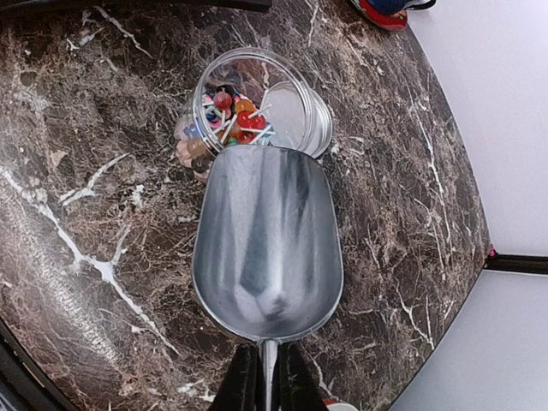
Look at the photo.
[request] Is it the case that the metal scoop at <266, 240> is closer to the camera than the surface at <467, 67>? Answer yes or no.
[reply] Yes
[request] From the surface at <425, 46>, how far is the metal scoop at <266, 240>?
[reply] Estimated: 54.2cm.
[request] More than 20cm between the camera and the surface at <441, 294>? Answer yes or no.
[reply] Yes
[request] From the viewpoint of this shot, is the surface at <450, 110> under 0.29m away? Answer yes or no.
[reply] No
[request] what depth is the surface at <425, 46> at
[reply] About 44.5cm.
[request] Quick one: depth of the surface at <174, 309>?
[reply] 23.9cm, roughly.
